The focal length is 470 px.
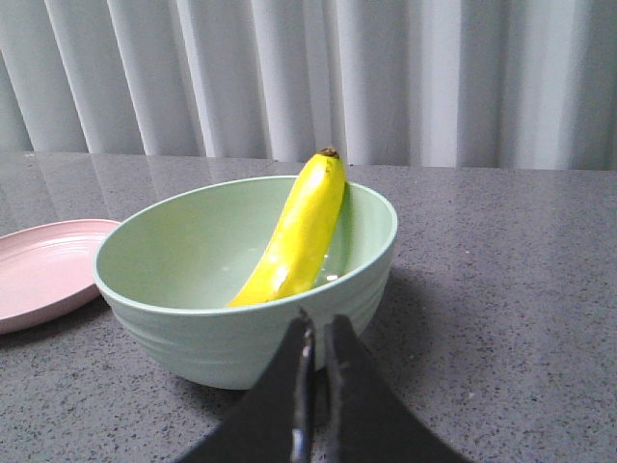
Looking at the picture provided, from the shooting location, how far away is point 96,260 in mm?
296

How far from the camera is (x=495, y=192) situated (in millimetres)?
567

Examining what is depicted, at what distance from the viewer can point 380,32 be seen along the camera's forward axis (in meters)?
0.635

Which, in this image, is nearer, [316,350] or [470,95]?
[316,350]

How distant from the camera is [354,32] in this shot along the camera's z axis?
641 millimetres

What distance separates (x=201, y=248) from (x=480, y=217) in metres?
0.297

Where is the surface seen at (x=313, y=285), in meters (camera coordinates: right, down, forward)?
(0.001, 0.048, 0.350)

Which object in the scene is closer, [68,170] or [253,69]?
[253,69]

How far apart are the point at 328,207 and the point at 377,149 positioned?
380mm

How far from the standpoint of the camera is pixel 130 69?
81.3 cm

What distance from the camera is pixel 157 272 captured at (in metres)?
0.359

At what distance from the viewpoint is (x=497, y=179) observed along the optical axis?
23.73 inches

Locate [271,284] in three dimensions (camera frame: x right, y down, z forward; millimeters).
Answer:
(-28, 43, 325)

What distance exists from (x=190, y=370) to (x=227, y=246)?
15.5 centimetres

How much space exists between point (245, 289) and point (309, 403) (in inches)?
9.79

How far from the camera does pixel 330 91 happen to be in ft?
2.317

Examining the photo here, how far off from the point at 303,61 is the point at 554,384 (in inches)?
22.03

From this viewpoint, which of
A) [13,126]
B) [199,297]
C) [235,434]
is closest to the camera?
[235,434]

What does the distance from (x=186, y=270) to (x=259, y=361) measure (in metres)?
0.155

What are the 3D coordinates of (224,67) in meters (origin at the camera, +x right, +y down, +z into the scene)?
(-0.140, -0.245, 0.753)

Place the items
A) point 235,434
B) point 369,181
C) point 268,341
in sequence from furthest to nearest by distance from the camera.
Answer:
point 369,181
point 268,341
point 235,434

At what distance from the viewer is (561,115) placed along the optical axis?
0.589 m

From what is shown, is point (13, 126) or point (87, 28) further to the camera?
point (13, 126)
